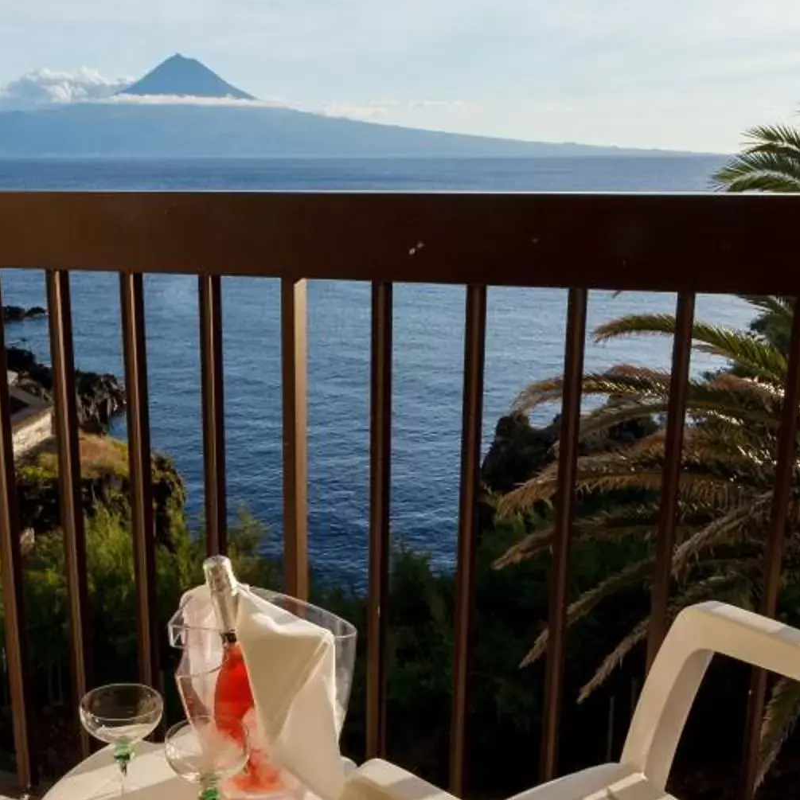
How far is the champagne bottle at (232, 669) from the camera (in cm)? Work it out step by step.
Edges: (207, 558), (254, 788)
Real span ≈ 30.8 cm
Span in pixels = √((254 - 207)² + (788 - 558)²) = 235 px
Focal length ≈ 1160 px
Distance = focal length · real span / span in pixels = 1160 · 30.8 / 235 = 152.0 cm
